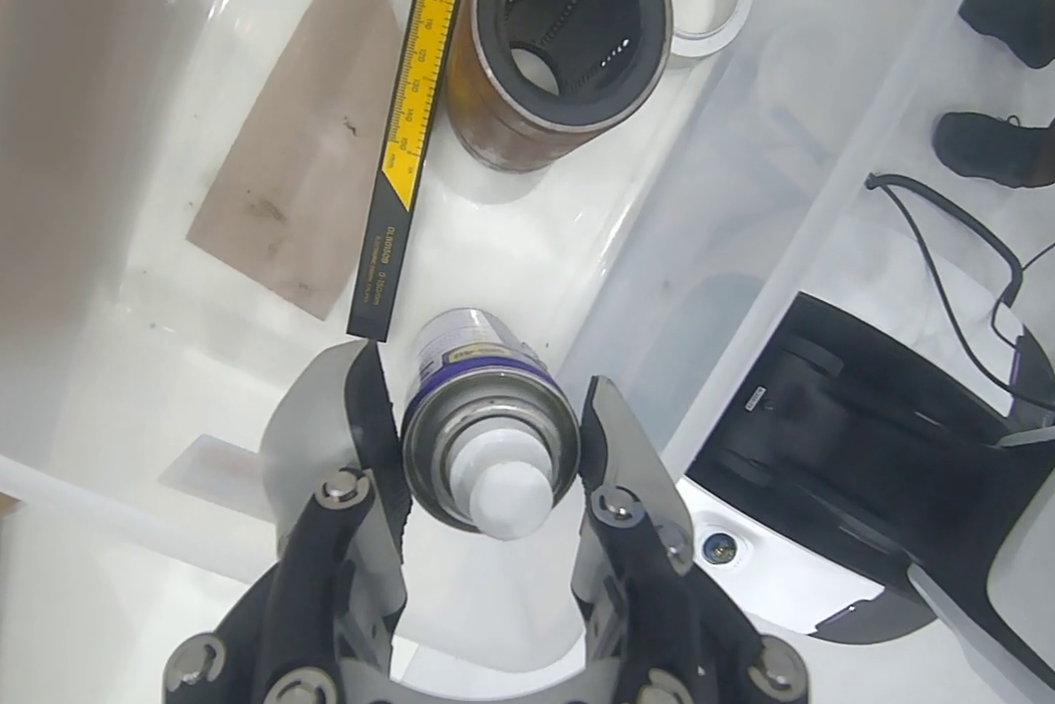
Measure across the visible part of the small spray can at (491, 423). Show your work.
Physical span ≈ 4.2 cm
Endpoints: (405, 409), (579, 439)
Span in pixels = √((579 - 405)² + (439 - 409)²) = 177 px
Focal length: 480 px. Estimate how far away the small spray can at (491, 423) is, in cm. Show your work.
Depth = focal length × physical span / span in pixels = 480 × 4.2 / 177 = 11.4 cm
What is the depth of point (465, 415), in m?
0.110
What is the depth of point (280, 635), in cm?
7.1
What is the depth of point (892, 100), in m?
0.102
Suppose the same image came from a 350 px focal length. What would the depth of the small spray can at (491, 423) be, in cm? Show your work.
Depth = focal length × physical span / span in pixels = 350 × 4.2 / 177 = 8.3 cm
